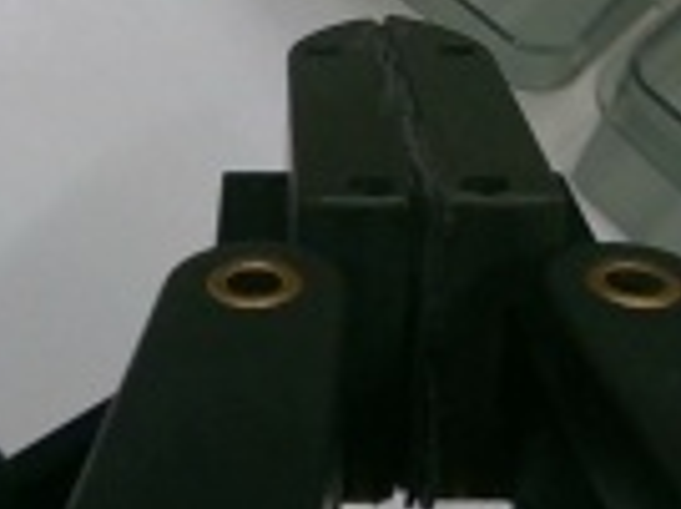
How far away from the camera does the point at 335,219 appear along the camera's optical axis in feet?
0.276

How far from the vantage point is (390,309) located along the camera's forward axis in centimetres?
8.7

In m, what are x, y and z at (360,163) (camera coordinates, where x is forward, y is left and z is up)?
(0.089, -0.002, 0.008)

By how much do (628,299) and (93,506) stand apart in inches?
1.55

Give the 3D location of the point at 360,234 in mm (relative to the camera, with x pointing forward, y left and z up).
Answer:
(85, -1, 2)

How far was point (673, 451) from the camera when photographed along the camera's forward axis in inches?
2.50

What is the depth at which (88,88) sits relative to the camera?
18.1 centimetres

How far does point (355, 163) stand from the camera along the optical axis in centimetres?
8.9

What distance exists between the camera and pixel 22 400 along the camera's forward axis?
0.166 m

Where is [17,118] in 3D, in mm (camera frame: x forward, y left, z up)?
(179, 54, 23)

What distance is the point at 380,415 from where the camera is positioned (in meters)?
0.089

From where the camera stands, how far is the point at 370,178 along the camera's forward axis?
87mm

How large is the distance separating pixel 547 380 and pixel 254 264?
0.022 meters

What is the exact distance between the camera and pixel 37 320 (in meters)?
0.170

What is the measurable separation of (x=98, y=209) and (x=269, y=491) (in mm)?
122
